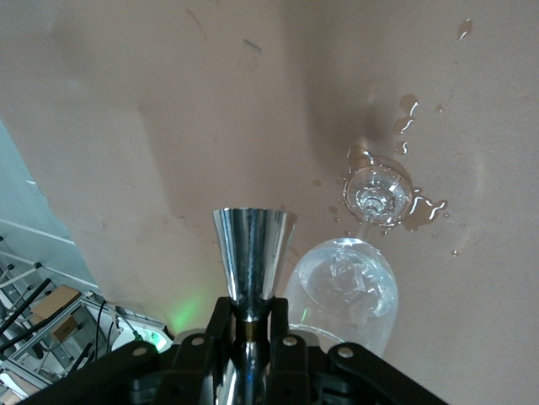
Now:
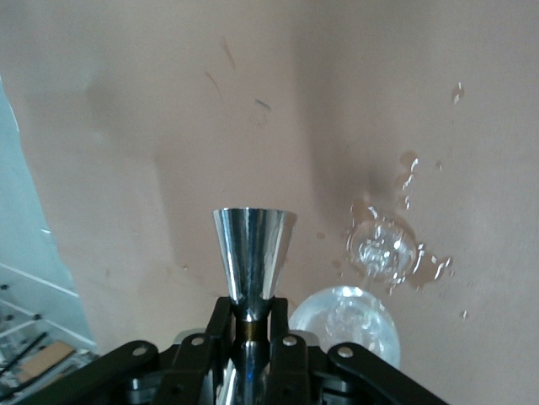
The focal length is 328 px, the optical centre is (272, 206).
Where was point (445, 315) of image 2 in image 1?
[437, 254]
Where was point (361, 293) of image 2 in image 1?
[360, 242]
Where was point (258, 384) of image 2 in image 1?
moved
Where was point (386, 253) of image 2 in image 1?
[383, 199]
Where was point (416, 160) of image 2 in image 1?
[416, 104]
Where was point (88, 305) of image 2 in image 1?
[89, 257]
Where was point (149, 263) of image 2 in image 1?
[145, 215]
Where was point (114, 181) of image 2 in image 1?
[99, 134]
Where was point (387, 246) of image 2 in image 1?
[384, 192]
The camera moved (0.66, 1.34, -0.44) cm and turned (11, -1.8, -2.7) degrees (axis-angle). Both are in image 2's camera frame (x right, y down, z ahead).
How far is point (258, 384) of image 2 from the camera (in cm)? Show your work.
Match in image 1: it moved, so can't triangulate
Depth: about 13.6 cm
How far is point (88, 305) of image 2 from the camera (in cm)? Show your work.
Match in image 1: (89, 257)
Lens distortion: small
With the camera's turn undone = (89, 257) rotated by (-11, 1.8, 2.7) degrees = (90, 314)
Parallax in y = 314 - 305 = 9 px, too small to triangulate
Depth: about 69.3 cm
